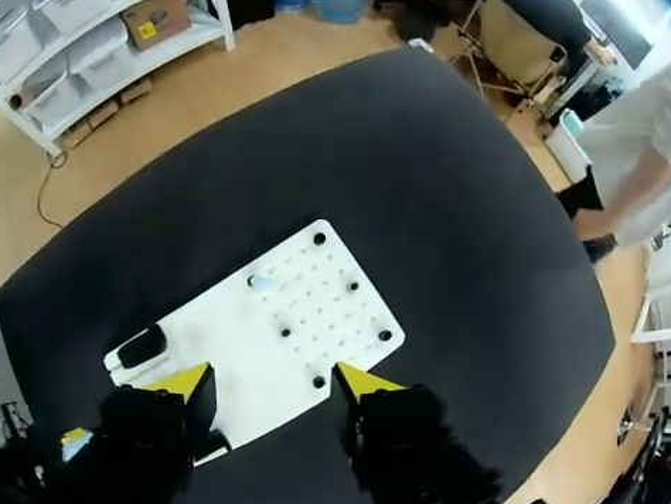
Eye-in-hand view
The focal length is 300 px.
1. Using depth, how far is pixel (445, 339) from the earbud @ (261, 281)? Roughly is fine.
21 cm
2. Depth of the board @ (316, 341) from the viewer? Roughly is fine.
29 cm
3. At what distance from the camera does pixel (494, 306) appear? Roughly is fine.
33 cm
